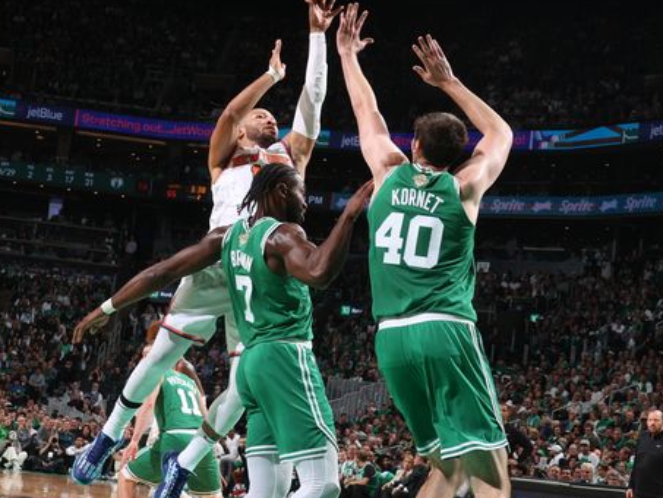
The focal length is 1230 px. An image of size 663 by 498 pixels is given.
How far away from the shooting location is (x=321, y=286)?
524cm

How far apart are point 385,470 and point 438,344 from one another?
54.6 feet

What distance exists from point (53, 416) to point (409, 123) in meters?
18.4

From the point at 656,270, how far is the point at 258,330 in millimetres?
33917

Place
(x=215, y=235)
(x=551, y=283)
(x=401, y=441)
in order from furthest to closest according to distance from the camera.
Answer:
1. (x=551, y=283)
2. (x=401, y=441)
3. (x=215, y=235)

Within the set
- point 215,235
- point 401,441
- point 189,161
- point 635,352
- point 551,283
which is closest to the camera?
point 215,235

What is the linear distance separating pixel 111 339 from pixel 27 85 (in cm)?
1165

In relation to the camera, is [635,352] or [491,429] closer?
[491,429]

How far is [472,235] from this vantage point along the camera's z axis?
5.86 meters

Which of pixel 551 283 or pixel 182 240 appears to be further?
pixel 182 240

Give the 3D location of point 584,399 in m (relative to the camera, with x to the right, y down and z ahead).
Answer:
(5.79, 3.43, 28.59)

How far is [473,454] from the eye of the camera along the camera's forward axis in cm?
555

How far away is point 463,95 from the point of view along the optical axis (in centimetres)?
615

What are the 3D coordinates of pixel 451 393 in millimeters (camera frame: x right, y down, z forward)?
(541, 652, 5615)

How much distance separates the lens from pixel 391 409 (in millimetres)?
32231

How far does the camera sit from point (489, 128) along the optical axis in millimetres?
6026

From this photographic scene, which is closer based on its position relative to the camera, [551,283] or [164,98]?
[551,283]

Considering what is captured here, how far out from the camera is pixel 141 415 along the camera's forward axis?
422 inches

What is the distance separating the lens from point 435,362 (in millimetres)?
5623

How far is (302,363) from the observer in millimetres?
5577

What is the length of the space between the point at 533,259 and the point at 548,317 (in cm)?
546

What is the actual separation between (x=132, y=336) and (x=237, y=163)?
3354 cm

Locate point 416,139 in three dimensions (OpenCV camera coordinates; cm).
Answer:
(40, -52, 586)
